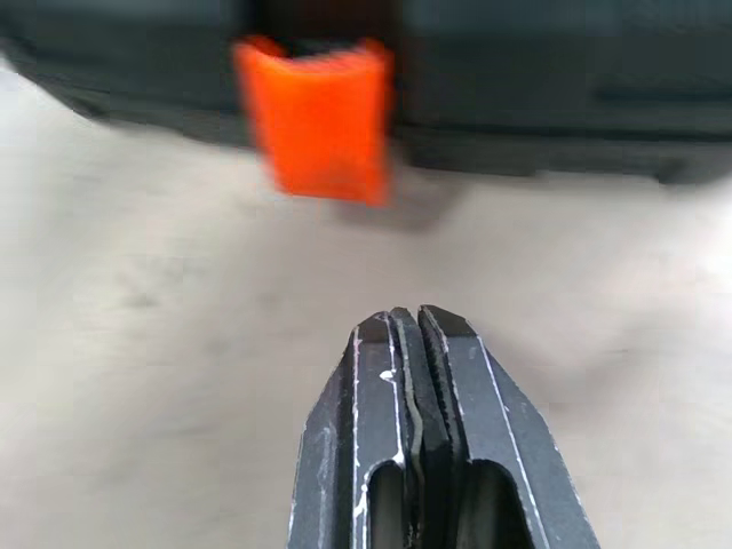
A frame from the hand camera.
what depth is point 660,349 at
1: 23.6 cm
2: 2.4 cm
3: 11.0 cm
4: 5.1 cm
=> 3
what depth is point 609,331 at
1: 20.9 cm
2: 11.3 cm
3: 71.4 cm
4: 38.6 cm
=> 2
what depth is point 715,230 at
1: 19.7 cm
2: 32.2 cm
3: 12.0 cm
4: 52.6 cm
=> 3
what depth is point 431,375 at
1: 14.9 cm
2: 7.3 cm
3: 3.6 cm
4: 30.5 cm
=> 2
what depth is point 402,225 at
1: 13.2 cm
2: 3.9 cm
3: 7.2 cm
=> 1
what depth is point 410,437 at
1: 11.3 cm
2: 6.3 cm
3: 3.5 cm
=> 2
